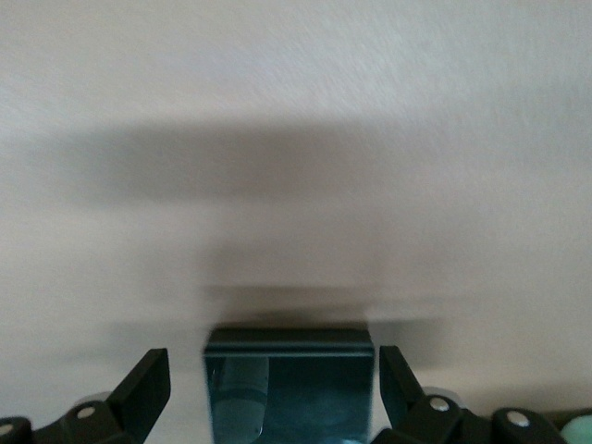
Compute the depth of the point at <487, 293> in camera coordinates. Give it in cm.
Close to 14.9 cm.
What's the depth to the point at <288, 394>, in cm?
Its depth is about 15.2 cm.
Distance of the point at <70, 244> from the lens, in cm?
Somewhere near 14.7 cm.
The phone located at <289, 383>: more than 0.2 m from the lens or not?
Nope
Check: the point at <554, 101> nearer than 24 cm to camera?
Yep
